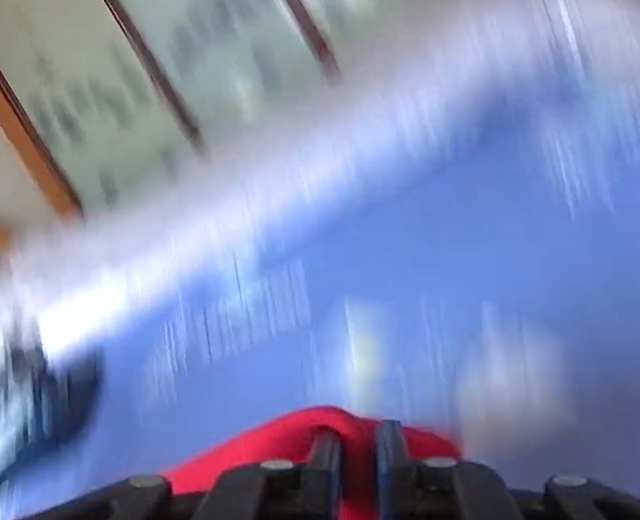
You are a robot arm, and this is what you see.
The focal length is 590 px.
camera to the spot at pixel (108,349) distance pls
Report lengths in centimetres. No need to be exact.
Somewhere near 102 cm.
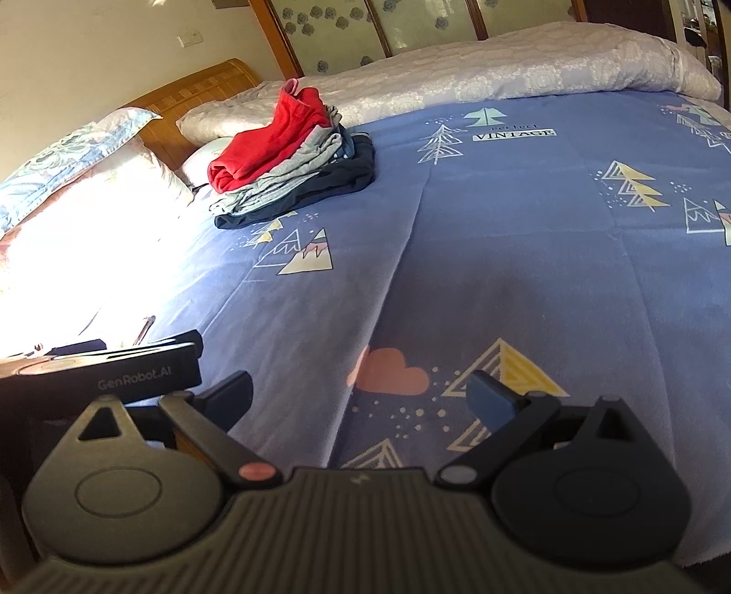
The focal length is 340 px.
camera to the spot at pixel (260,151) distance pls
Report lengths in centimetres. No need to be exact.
Somewhere near 56 cm.
